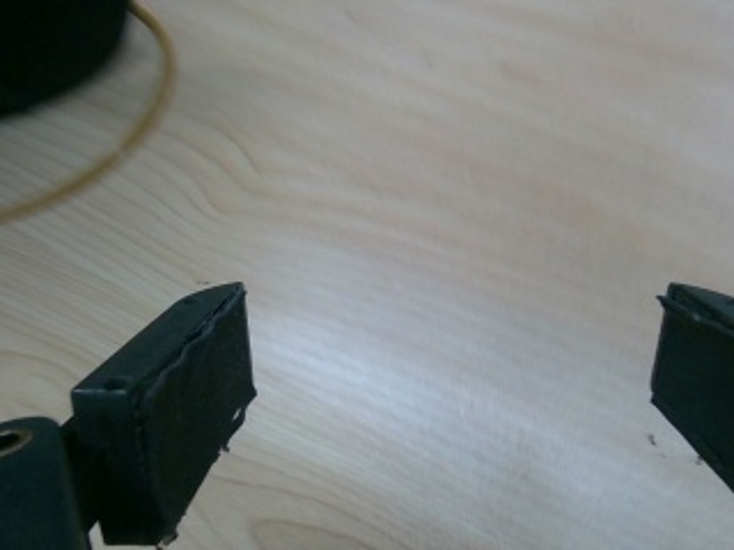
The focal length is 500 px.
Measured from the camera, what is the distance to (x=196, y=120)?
0.794 feet

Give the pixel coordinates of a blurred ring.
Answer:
(65, 173)

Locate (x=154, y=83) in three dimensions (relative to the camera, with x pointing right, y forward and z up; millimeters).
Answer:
(-105, 257, 96)

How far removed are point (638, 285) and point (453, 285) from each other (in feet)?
0.23

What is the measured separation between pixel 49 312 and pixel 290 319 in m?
0.09

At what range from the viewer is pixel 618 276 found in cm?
18.4

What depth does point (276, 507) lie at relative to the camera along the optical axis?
162mm

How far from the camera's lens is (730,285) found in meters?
0.18

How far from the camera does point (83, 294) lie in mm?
204

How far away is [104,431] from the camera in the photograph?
6.4cm

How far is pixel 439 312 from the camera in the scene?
0.611 ft

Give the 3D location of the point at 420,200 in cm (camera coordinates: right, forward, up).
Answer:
(2.3, 21.0, 3.1)

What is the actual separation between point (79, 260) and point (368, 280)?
0.12 m

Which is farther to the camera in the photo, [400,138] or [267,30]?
[267,30]

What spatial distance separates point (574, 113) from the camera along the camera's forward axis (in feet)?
0.73

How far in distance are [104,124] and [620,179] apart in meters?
0.24

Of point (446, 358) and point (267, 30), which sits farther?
point (267, 30)
